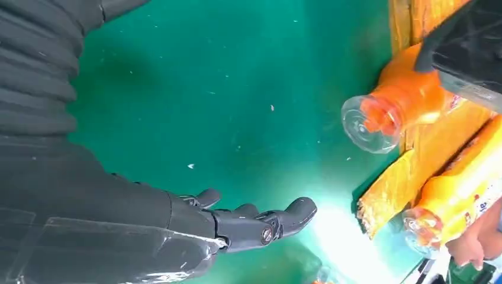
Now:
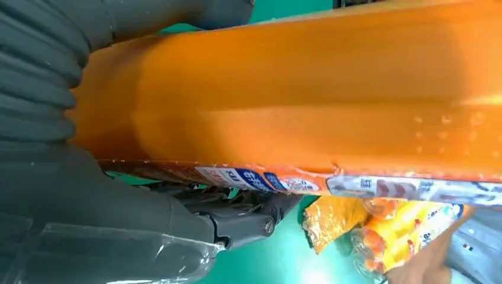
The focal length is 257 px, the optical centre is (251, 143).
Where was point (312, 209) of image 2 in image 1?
[366, 198]
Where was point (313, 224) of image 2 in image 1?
[367, 212]
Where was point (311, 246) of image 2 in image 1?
[364, 232]
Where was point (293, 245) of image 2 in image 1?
[348, 234]
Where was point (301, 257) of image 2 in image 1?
[354, 243]
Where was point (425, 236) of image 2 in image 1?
[481, 206]
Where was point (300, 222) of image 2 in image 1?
[354, 212]
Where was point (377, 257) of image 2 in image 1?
[434, 236]
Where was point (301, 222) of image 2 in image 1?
[355, 212]
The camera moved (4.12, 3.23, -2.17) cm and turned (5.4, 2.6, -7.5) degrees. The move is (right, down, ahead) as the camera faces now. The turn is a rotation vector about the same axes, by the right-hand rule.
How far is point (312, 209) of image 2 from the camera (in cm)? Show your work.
Same point in image 1: (366, 198)
Lens distortion: small
Without the rotation = (366, 198) rotated by (-5.4, -2.6, 7.5) degrees = (345, 237)
Disparity in x = 345 - 312 = 33 px
Pixels from centre = 345 - 251 = 94 px
Depth = (focal length · move right - pixels from centre · move ahead) / disparity = (257 · 4.12 - 94 · (-2.17)) / 33 = (1058.84 - (-203.98)) / 33 = 1262.82 / 33 = 38.3 cm
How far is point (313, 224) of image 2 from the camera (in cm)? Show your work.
Same point in image 1: (367, 212)
Lens distortion: small
Without the rotation = (367, 212) rotated by (-5.4, -2.6, 7.5) degrees = (345, 251)
Disparity in x = 345 - 313 = 32 px
Pixels from centre = 345 - 251 = 94 px
Depth = (focal length · move right - pixels from centre · move ahead) / disparity = (257 · 4.12 - 94 · (-2.17)) / 32 = (1058.84 - (-203.98)) / 32 = 1262.82 / 32 = 39.5 cm
